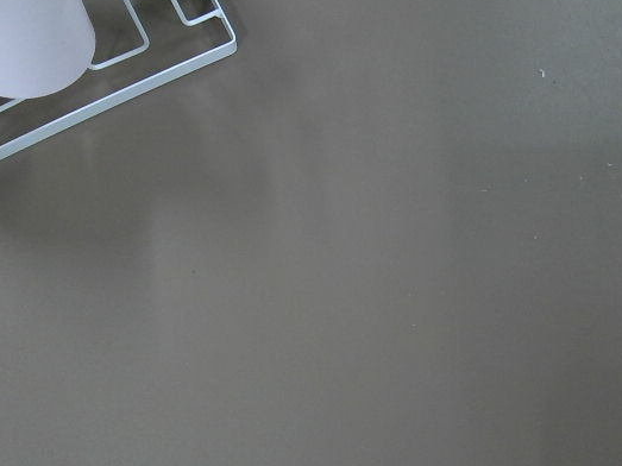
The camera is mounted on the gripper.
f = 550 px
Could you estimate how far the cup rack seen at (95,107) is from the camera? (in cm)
38.8 centimetres or so.
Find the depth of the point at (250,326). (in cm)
Maybe 37.0 centimetres.
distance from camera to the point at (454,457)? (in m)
About 0.360 metres from the camera.
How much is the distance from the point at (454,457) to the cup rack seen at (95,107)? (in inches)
It's about 13.4 inches.
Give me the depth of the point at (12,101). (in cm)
38.6 centimetres or so.
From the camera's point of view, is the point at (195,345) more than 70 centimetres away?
no
